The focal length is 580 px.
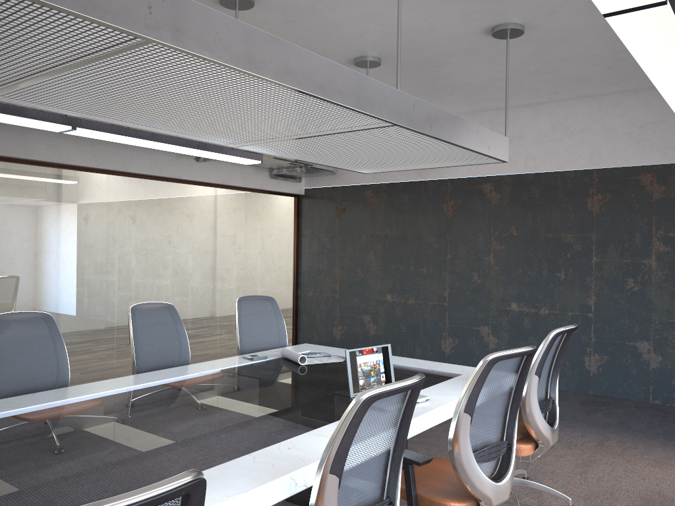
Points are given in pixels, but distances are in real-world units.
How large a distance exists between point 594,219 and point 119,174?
17.8 feet

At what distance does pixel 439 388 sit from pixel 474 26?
2835 millimetres

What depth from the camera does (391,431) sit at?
7.09 feet

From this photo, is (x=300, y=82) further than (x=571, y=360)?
No

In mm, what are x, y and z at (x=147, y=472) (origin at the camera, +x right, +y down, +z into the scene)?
(-702, 812, 2165)

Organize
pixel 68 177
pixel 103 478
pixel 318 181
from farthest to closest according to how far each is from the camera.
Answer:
pixel 318 181 → pixel 68 177 → pixel 103 478

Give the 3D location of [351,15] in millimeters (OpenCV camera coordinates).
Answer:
(107, -1791, 4407)

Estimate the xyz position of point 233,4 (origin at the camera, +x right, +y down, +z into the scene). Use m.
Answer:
(-0.74, -1.76, 4.14)

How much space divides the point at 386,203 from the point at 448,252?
1185mm

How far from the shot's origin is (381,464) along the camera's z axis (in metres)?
2.16

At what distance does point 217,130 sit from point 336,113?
903 millimetres

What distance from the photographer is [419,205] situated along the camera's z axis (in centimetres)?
793

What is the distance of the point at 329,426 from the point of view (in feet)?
9.00

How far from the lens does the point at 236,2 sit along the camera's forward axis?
410cm

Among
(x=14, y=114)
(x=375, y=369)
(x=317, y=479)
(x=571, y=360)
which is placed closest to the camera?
(x=317, y=479)

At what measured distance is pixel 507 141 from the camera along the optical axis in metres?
4.61

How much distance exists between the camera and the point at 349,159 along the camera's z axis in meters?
4.74

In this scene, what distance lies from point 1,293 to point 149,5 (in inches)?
188

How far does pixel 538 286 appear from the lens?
696 centimetres

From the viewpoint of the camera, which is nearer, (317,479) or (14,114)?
(317,479)

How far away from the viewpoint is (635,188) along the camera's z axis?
6330 mm

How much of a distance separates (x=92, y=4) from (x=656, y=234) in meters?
6.06

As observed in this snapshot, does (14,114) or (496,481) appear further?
(14,114)
